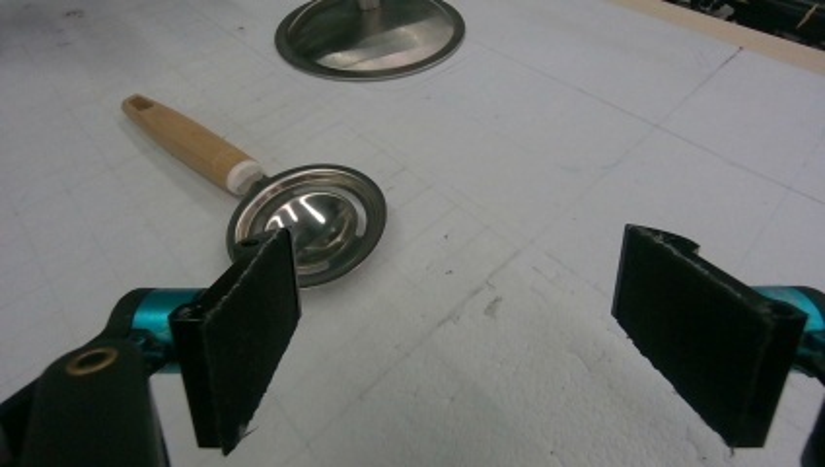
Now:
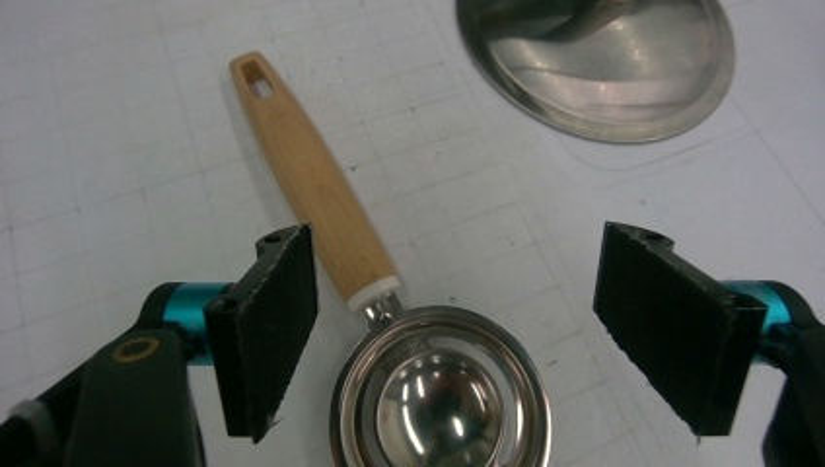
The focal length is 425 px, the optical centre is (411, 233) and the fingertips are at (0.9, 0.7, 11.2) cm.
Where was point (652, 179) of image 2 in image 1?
[432, 86]
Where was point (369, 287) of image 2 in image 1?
[237, 166]
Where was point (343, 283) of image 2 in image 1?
[220, 172]
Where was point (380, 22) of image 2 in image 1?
[226, 67]
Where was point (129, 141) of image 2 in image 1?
[52, 168]
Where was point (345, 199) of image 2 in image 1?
[213, 135]
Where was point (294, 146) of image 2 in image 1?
[173, 122]
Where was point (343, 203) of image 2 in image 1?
[212, 136]
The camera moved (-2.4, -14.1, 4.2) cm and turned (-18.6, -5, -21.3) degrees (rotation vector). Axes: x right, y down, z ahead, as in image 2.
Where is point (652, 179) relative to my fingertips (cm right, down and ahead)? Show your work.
Match in image 1: (432, 86)
Lens distortion: small
Without the rotation = (432, 86) rotated by (18.6, 5, 21.3) degrees = (568, -65)
Parallax in y = -65 - 179 = -244 px
Pixels from centre = -65 - 233 = -298 px
Depth = (focal length * move down - pixels from centre * move ahead) / parallax = (425 * (-14.1) - (-298) * 4.2) / (-244) = (-5992.5 - (-1251.6)) / (-244) = -4740.9 / (-244) = 19.4 cm
Right of the camera = (x - centre x) * depth / focal length = (652 - 411) * 19.4 / 425 = 11.0 cm
Down from the camera = (y - centre y) * depth / focal length = (179 - 233) * 19.4 / 425 = -2.5 cm
From the fingertips = (right, down, depth) - fingertips = (11.0, -2.5, 19.4) - (0.9, 0.7, 11.2) = (10.1, -3.2, 8.2) cm
Between the fingers? no
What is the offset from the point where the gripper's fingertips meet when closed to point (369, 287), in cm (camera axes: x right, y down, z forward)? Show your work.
Match in image 1: (237, 166)
Lens distortion: small
Without the rotation = (237, 166) rotated by (18.6, 5, 21.3) degrees = (325, -43)
Parallax in y = -43 - 287 = -330 px
Pixels from centre = -43 - 233 = -276 px
Depth = (focal length * move down - pixels from centre * move ahead) / parallax = (425 * (-14.1) - (-276) * 4.2) / (-330) = (-5992.5 - (-1159.2)) / (-330) = -4833.3 / (-330) = 14.6 cm
Right of the camera = (x - centre x) * depth / focal length = (369 - 411) * 14.6 / 425 = -1.4 cm
Down from the camera = (y - centre y) * depth / focal length = (287 - 233) * 14.6 / 425 = 1.9 cm
From the fingertips = (right, down, depth) - fingertips = (-1.4, 1.9, 14.6) - (0.9, 0.7, 11.2) = (-2.3, 1.2, 3.4) cm
Between the fingers? no
